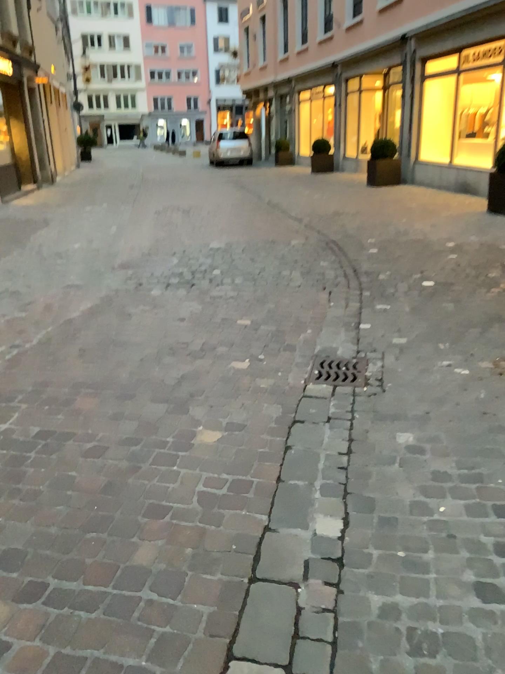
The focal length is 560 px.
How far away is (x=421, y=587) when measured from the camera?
5.47ft

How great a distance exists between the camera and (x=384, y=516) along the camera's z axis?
6.54ft

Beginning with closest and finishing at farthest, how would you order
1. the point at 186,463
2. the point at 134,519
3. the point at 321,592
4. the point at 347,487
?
the point at 321,592, the point at 134,519, the point at 347,487, the point at 186,463

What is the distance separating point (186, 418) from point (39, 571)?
3.52 feet

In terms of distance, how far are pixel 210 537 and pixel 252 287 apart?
3079mm

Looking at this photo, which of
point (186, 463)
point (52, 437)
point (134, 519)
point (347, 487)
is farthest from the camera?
point (52, 437)

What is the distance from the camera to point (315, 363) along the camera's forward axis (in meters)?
3.37

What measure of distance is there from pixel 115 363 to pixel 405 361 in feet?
5.74

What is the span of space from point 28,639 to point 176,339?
7.84 ft

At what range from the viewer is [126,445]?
248 cm

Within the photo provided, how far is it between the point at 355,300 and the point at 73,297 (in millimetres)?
2357

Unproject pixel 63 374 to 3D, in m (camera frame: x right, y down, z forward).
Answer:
(-1.11, 0.26, 3.28)

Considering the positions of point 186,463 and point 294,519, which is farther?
point 186,463

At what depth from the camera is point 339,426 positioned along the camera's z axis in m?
2.64

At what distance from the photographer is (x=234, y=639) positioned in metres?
1.53

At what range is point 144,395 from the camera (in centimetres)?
296

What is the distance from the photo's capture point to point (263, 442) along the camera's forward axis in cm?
249

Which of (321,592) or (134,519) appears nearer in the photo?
(321,592)

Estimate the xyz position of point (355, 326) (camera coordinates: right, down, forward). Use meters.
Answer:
(0.74, -0.02, 3.99)

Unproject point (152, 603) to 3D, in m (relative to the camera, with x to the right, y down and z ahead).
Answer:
(-0.29, 0.79, 1.61)

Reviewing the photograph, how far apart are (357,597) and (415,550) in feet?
0.95

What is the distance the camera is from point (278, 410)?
2.78m

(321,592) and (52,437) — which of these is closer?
(321,592)
